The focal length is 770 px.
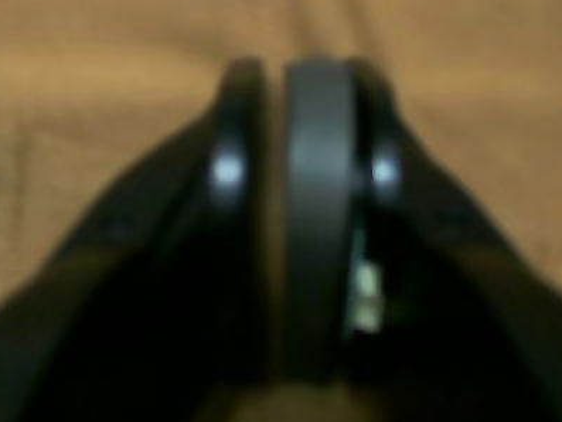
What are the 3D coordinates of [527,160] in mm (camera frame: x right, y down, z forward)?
(37, -8, 115)

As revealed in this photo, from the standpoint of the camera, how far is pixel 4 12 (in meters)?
0.112

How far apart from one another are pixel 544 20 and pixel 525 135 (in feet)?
0.056

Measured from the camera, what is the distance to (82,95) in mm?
111

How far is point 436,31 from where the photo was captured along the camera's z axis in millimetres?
112

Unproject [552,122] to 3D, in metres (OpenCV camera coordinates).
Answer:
(0.041, -0.013, 0.113)

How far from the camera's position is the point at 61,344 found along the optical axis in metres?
0.070

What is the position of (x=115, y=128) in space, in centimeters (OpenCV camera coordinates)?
(-2.4, -1.2, 11.2)

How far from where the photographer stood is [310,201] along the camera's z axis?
3.74 inches

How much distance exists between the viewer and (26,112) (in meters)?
0.111

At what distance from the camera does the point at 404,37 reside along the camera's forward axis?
0.112m

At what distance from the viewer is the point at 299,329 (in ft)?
0.328

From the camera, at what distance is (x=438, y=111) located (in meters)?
0.113
